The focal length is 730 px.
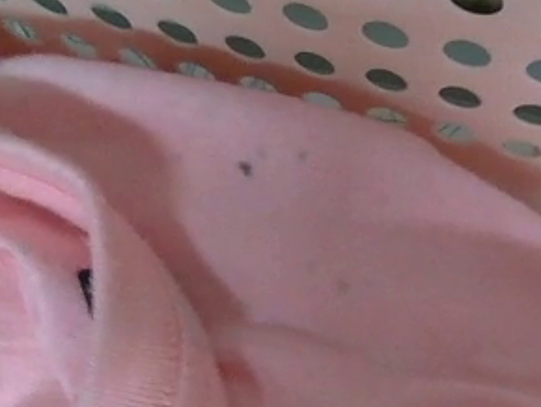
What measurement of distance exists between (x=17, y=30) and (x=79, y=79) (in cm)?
4.5

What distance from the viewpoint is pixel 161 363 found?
0.373ft

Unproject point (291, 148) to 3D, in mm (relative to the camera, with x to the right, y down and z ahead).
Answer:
(4, -10, 139)

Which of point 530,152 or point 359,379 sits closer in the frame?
point 359,379

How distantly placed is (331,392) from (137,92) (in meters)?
0.067

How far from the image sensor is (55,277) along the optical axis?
0.416 feet

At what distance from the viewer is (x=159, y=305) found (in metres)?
0.118

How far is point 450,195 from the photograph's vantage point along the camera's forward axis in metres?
0.135

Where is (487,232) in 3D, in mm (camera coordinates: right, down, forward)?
(40, 5, 132)

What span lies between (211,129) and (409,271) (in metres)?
0.045

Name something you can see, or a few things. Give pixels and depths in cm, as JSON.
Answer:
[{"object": "pink shirt", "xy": [368, 320], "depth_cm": 12.7}]

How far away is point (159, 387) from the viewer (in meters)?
0.112

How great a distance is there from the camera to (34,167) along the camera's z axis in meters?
0.122

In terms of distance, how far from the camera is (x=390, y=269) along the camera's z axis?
0.430 feet

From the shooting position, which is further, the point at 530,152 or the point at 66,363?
the point at 530,152

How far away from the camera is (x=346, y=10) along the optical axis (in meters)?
0.126

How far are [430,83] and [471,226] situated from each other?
0.028 meters
